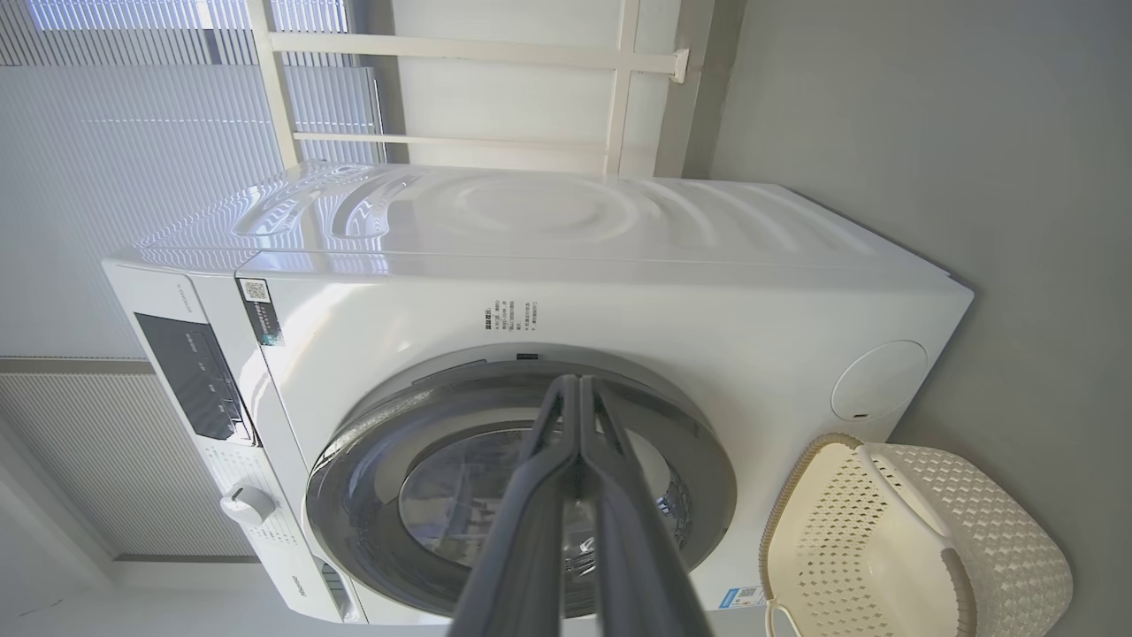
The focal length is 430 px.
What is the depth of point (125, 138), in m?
0.929
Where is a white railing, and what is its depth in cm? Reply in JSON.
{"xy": [619, 58], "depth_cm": 91.6}
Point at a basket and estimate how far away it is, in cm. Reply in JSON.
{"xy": [906, 551], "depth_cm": 49.4}
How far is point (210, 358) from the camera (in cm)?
37.5
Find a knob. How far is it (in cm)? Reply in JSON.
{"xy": [245, 502], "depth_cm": 47.1}
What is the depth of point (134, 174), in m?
0.967
